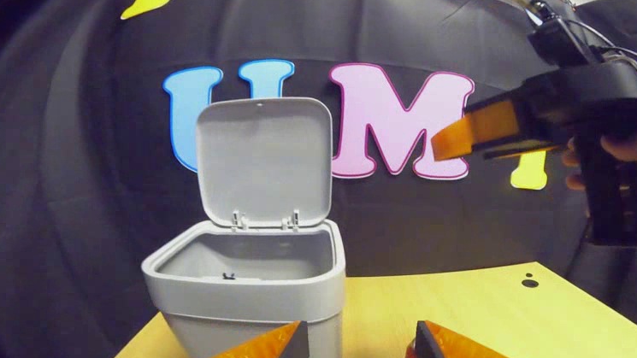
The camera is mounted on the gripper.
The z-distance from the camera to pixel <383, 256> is 0.696 meters.
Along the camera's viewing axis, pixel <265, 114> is 0.363 meters out.
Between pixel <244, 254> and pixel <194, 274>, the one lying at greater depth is pixel <244, 254>.
